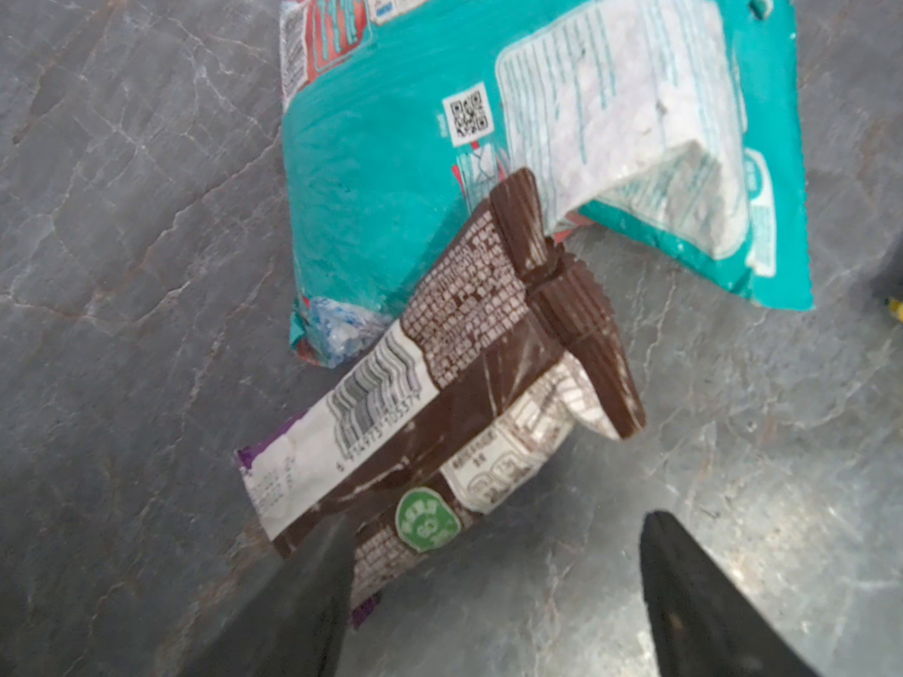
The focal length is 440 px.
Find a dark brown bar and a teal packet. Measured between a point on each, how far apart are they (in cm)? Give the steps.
Dark brown bar: at (465, 366), depth: about 9.6 cm
Teal packet: at (397, 129), depth: about 11.9 cm
Offset in the image plane: about 6.0 cm
Depth offset = 11.9 - 9.6 = 2.3 cm
Total distance = sqrt(offset in the image plane^2 + depth offset^2) = sqrt(6.0^2 + 2.3^2) = 6.4 cm
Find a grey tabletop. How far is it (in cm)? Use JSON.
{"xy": [56, 177], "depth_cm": 17.6}
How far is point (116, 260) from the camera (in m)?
0.167
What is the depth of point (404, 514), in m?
0.105
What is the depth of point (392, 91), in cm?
11.9
